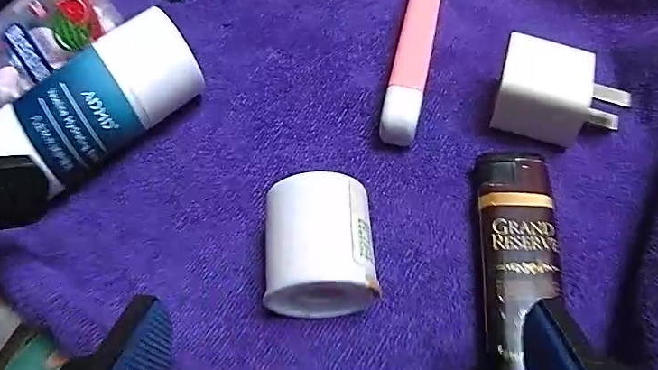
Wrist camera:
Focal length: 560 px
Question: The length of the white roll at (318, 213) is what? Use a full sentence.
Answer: The overall length of the white roll at (318, 213) works out to 3.9 cm.

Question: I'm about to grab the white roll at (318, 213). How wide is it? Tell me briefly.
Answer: The white roll at (318, 213) measures 2.7 cm across.

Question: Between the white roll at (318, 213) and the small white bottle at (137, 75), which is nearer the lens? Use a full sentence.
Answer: Between the small white bottle at (137, 75) and the white roll at (318, 213), the lens is nearest to the white roll.

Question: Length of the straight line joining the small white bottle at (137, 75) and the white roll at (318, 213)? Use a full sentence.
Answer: From the small white bottle at (137, 75) to the white roll at (318, 213) it is 7.5 cm.

